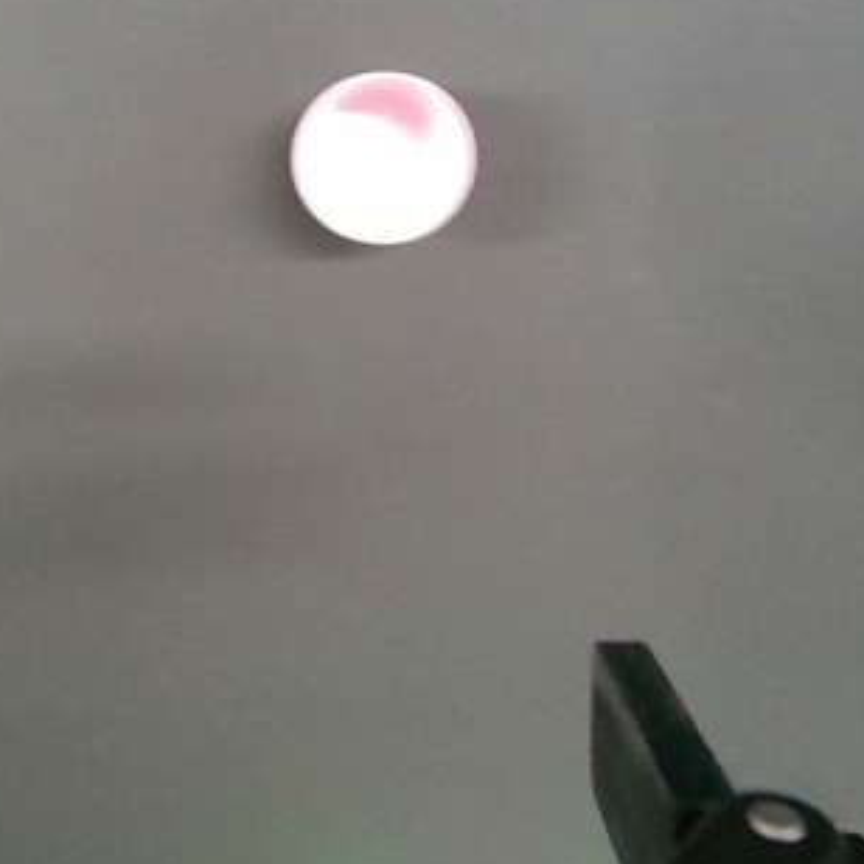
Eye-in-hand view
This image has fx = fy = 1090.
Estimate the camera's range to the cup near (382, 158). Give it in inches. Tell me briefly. In camera coordinates, the cup near (382, 158) has a depth of 21.5 inches.
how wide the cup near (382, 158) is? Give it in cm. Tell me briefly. From the image, the width of the cup near (382, 158) is estimated at 9.2 centimetres.
